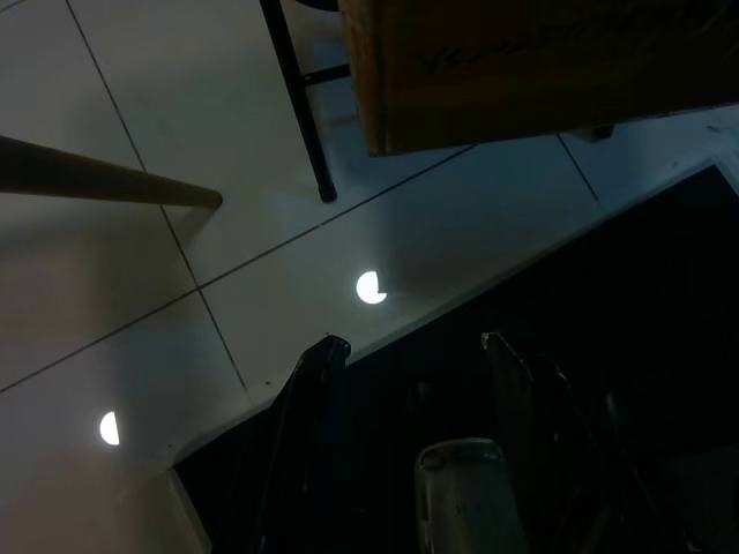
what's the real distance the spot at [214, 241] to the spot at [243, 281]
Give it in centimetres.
about 7.8cm
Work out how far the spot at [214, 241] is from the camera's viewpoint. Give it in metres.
about 0.739m
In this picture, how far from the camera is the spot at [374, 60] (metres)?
about 0.234m
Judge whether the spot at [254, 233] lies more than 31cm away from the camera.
yes
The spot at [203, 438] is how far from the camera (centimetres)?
about 70.6cm
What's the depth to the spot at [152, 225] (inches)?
about 29.6in
